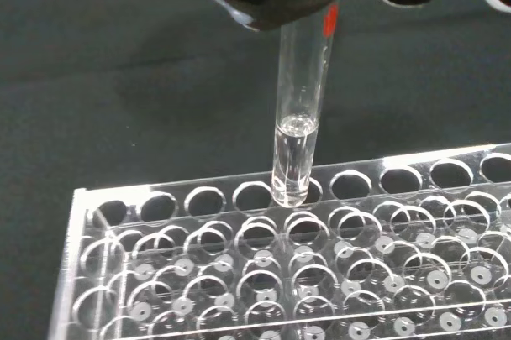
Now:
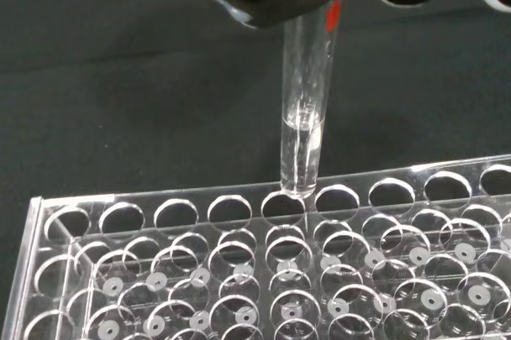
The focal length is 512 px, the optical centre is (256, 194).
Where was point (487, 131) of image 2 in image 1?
[488, 125]
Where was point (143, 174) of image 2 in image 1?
[168, 169]
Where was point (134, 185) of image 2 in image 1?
[162, 178]
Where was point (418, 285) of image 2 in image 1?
[424, 265]
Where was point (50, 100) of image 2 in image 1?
[80, 103]
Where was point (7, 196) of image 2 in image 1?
[45, 192]
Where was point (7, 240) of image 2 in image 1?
[46, 231]
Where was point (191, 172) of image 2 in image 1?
[212, 167]
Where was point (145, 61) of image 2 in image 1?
[167, 66]
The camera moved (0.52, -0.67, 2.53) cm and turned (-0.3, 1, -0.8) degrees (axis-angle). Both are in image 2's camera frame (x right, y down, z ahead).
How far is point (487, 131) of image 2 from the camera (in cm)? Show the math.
In image 1: (488, 125)
Lens distortion: small
With the camera's turn undone = (488, 125) rotated by (0.3, -1, 0.8) degrees = (478, 126)
Parallax in x = 478 - 487 = -9 px, too small to triangulate
Estimated depth ≈ 33.1 cm
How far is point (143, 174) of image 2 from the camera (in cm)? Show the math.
In image 1: (168, 169)
Lens distortion: small
With the camera's turn undone = (168, 169) rotated by (0.3, -1, 0.8) degrees = (159, 165)
Parallax in x = 159 - 143 = 16 px
Pixels from centre = 159 - 256 = -97 px
Depth = (focal length · move right - pixels from centre · move ahead) / parallax = (512 · 0.52 - (-97) · 2.53) / 16 = (266.24 - (-245.41)) / 16 = 511.65 / 16 = 32.0 cm
